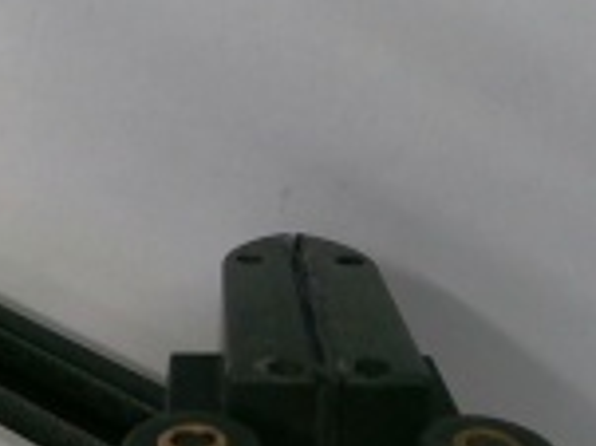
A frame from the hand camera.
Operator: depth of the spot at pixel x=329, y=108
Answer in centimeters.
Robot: 12.4 centimeters
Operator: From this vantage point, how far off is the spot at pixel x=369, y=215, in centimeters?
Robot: 12.2 centimeters
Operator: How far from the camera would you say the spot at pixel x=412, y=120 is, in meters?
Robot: 0.125 meters
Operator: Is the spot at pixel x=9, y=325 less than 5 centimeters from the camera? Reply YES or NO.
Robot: NO
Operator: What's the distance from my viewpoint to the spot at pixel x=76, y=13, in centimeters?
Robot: 12.4 centimeters
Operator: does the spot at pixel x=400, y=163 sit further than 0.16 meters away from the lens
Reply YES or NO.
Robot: NO
